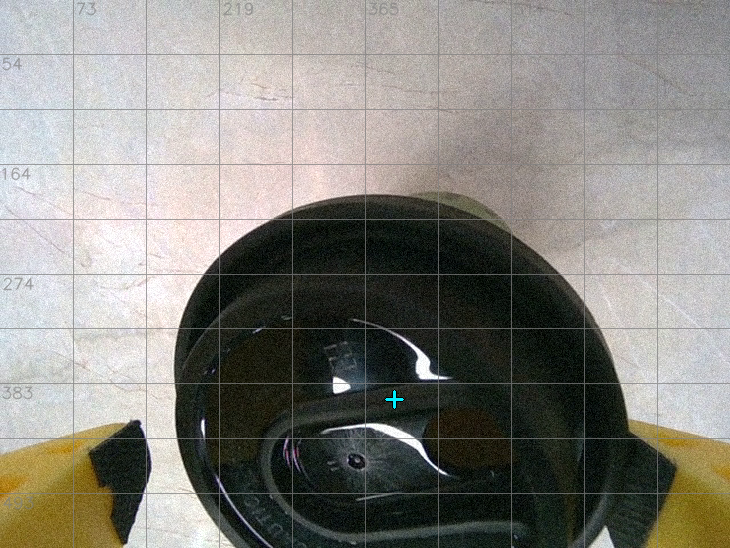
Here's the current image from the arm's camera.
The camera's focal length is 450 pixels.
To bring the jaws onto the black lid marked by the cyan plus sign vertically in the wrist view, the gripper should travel 2.3 cm up.
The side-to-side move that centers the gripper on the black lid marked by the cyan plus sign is 0.4 cm to the right.
